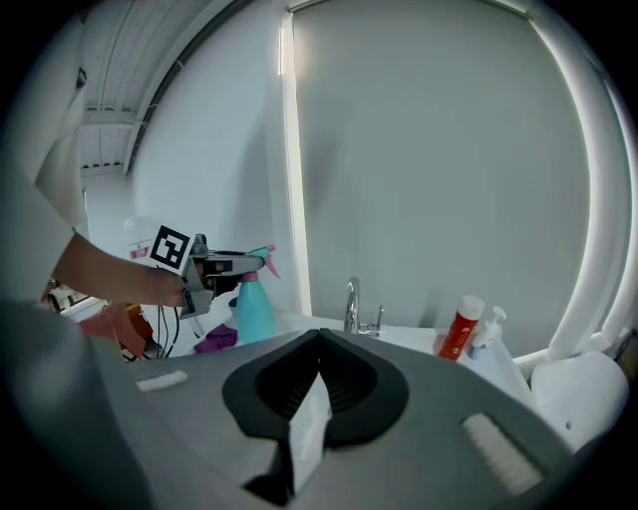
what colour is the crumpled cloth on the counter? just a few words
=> purple
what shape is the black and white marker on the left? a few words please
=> a square
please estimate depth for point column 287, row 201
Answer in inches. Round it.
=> roughly 21 inches
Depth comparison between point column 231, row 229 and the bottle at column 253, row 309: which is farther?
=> point column 231, row 229
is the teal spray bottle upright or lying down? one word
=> upright
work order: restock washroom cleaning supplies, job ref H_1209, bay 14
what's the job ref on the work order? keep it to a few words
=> H_1209
